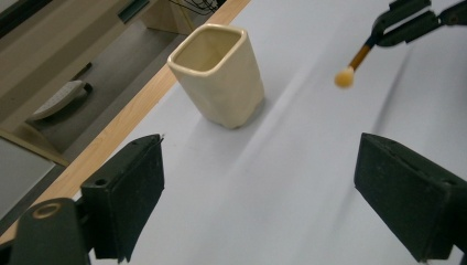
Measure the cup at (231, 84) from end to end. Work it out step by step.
True span ≈ 12.8 cm
Opposite edges: (194, 31), (252, 114)
Apparent span = √((252 − 194)² + (114 − 31)²) = 101 px
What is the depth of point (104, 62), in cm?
184.5
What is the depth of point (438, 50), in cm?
29.9
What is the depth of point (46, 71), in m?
1.12
